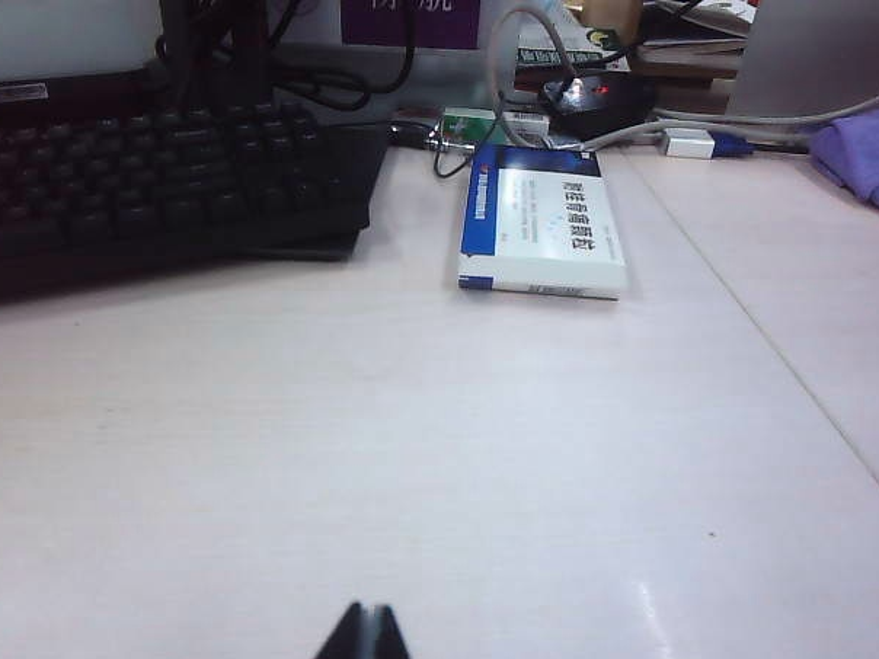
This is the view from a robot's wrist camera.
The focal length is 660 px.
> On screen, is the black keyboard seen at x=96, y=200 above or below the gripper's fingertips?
above
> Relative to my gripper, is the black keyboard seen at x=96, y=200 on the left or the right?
left
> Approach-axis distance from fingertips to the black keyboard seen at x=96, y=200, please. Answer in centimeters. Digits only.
29.0
